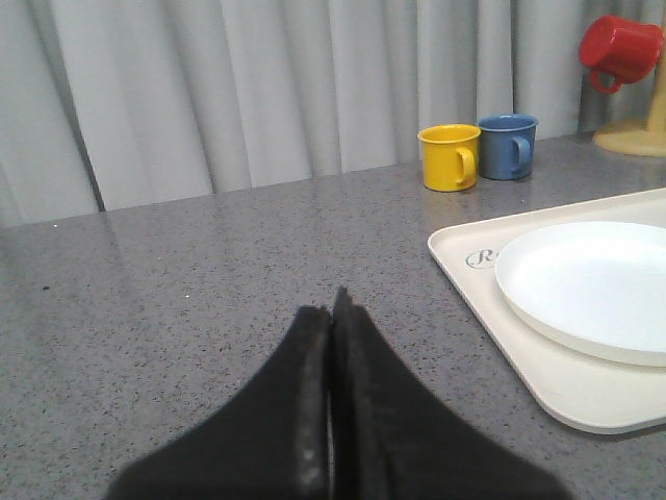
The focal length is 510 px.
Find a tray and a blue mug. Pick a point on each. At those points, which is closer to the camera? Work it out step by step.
Tray: at (595, 395), depth: about 31.6 cm
Blue mug: at (507, 135), depth: about 62.7 cm
Depths: 31.6 < 62.7
Answer: tray
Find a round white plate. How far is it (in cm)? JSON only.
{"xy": [584, 281], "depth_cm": 42.1}
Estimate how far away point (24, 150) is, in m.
0.682
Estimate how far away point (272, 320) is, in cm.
43.5
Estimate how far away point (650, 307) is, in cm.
38.1
